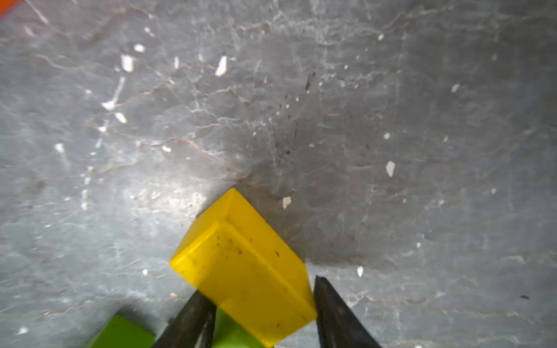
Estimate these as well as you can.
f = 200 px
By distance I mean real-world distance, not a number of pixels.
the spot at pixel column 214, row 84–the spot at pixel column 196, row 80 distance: 0.7 cm
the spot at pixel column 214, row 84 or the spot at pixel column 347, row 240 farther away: the spot at pixel column 347, row 240
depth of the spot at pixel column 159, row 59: 7.6 cm
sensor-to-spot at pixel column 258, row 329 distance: 8.0 cm
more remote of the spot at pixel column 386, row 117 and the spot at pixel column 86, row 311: the spot at pixel column 86, row 311
